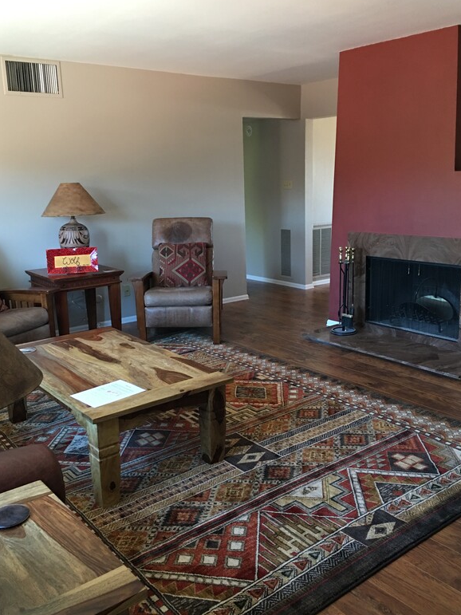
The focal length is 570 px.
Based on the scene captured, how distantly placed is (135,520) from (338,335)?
289 cm

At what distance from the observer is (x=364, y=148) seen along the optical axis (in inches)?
187

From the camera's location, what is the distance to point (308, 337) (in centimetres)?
482

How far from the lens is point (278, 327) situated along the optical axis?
5.20 metres

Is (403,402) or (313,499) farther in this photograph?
(403,402)

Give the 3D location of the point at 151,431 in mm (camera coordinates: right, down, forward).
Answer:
(-433, 687, 3134)

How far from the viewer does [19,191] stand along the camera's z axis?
4750mm

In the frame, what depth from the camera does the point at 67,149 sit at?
4.93 metres

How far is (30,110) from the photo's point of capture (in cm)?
470

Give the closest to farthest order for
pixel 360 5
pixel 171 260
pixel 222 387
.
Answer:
pixel 222 387, pixel 360 5, pixel 171 260

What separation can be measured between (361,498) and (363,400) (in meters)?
1.11

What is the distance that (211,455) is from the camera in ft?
8.97

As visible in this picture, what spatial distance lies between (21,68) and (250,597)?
4.34 meters

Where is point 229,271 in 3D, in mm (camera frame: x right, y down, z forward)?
(-13, -393, 6228)

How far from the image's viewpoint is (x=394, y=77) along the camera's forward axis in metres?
4.41

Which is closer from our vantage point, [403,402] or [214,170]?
[403,402]

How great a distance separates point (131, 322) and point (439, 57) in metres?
3.46

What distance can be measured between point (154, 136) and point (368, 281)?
2420mm

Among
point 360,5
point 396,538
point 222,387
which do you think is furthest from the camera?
point 360,5

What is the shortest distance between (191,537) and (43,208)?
11.6ft

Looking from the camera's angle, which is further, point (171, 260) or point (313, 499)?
point (171, 260)

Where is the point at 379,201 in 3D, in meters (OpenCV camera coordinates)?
(1.23, -0.88, 4.71)

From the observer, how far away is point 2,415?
3.35m
